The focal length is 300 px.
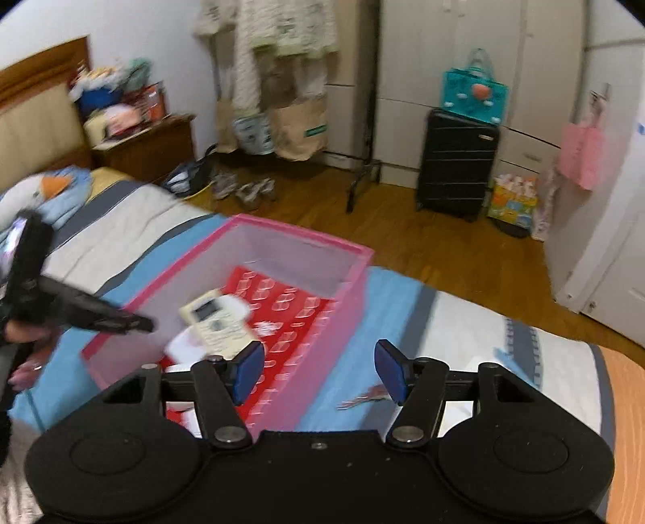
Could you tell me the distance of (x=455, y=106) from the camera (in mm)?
1099

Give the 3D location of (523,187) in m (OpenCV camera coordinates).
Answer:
(1.092, -0.505, 1.285)

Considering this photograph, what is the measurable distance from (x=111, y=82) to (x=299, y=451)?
138.3 centimetres

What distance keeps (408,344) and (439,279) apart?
2.738ft

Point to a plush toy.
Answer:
[44, 190]

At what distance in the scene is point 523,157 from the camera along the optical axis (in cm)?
124.0

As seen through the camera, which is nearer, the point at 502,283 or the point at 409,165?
the point at 502,283

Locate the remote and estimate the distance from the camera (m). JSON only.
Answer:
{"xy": [218, 323], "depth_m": 0.349}

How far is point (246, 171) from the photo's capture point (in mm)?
1770

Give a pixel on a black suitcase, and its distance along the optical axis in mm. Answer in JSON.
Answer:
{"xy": [456, 161], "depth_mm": 1241}

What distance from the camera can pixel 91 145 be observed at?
0.898m

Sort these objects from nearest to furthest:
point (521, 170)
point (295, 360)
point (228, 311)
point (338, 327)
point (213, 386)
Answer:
point (213, 386), point (295, 360), point (338, 327), point (228, 311), point (521, 170)

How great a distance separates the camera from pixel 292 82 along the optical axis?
1481mm

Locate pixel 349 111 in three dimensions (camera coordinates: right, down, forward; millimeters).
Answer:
(177, -991, 1553)

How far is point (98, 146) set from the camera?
2.855ft

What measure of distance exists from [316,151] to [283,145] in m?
0.180

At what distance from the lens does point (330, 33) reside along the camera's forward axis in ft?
3.771

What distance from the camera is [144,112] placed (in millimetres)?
959

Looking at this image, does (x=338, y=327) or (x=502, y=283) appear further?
(x=502, y=283)

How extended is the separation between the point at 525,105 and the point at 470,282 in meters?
0.991
